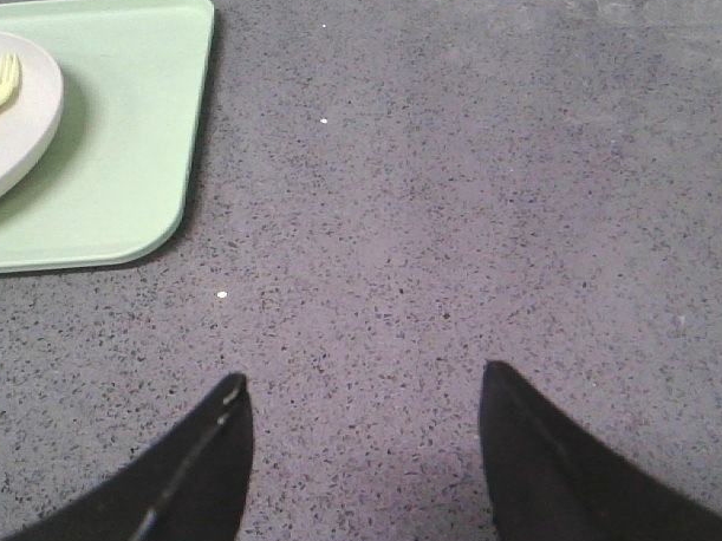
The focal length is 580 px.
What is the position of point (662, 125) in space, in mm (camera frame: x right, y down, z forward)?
(190, -91, 367)

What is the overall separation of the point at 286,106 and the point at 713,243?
10.71 inches

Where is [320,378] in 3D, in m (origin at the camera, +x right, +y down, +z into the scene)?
(-0.019, 0.052, 0.280)

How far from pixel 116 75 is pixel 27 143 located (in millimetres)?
83

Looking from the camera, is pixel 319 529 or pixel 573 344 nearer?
pixel 319 529

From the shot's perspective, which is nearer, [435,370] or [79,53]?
[435,370]

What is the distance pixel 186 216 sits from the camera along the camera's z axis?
344 millimetres

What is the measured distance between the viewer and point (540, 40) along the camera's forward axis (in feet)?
1.397

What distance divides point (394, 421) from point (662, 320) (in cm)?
14.2

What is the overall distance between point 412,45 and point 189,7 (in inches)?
7.26

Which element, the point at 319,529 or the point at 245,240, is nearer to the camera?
the point at 319,529

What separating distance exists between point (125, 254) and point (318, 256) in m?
0.102

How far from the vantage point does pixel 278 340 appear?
0.293m

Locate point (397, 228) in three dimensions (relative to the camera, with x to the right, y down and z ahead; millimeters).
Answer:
(21, -24, 331)

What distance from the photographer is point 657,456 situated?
0.253m

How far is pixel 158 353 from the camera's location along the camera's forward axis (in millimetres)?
293

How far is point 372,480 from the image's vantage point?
0.253 m

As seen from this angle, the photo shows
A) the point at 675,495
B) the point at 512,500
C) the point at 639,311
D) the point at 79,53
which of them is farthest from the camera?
the point at 79,53

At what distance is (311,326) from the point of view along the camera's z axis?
11.68 inches

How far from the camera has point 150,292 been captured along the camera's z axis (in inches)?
12.36

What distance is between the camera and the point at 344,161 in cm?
36.4

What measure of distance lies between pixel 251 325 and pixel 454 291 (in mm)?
107

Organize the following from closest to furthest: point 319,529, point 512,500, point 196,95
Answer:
1. point 512,500
2. point 319,529
3. point 196,95
